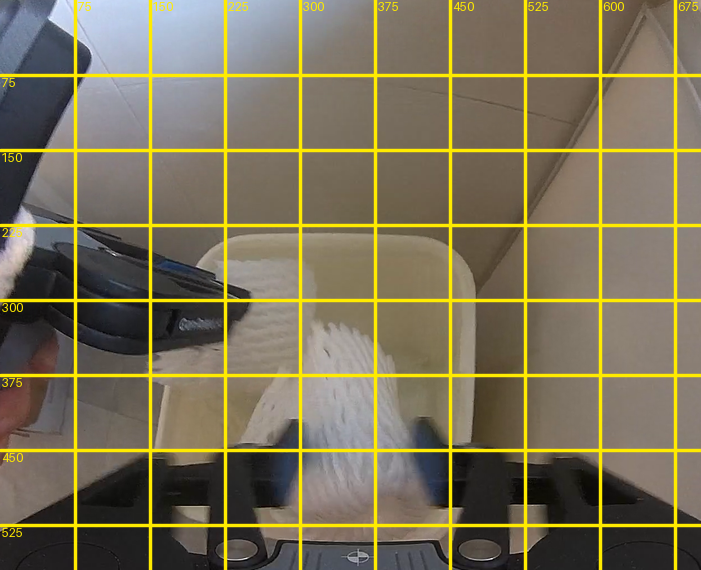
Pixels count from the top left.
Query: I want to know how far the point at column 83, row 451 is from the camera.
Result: 70.9 centimetres
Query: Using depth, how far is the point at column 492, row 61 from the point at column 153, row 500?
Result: 25.0 centimetres
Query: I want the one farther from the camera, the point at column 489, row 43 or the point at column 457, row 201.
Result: the point at column 457, row 201
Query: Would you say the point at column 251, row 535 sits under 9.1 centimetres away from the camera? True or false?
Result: true
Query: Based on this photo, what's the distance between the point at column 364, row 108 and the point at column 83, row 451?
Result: 86.1 centimetres
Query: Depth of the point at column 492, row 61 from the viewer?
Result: 20.7 centimetres
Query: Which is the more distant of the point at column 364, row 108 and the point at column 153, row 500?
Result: the point at column 364, row 108
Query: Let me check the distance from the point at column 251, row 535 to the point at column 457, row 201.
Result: 31.0 centimetres
